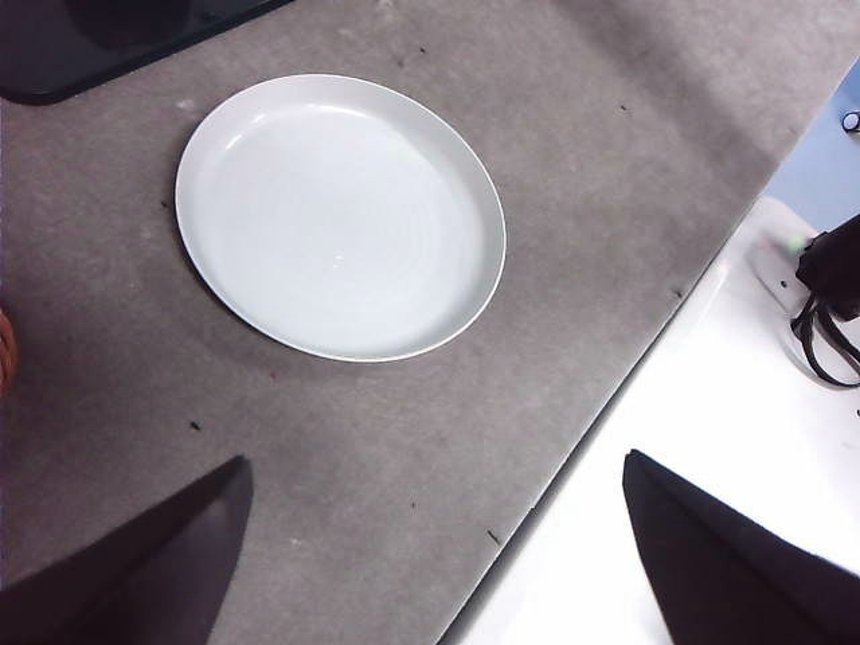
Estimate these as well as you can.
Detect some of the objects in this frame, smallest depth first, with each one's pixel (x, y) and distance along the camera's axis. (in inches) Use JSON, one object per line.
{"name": "black tray", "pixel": [51, 51], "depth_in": 13.2}
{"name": "white plate", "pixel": [336, 217], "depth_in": 14.0}
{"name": "black strapped device", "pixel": [829, 266], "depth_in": 18.5}

